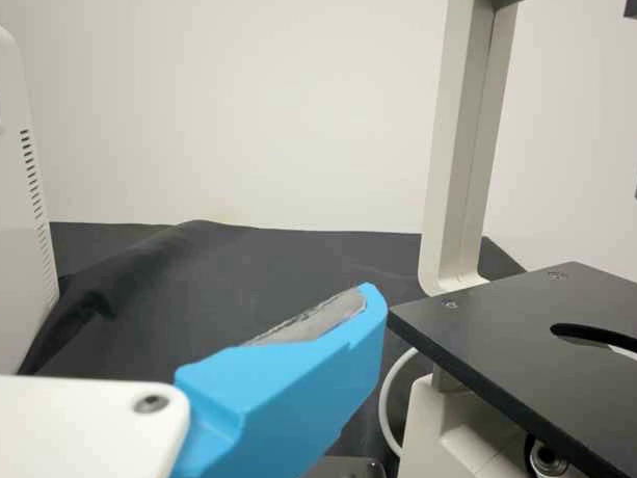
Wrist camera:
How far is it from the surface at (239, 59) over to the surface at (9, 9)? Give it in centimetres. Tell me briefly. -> Estimated: 53.8 cm.
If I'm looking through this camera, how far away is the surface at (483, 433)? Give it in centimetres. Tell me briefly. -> Depth: 31.0 cm.
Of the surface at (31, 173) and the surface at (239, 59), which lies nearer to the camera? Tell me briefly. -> Pretty sure it's the surface at (31, 173).
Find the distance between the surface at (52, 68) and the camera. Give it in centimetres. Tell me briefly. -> About 107.9 cm from the camera.
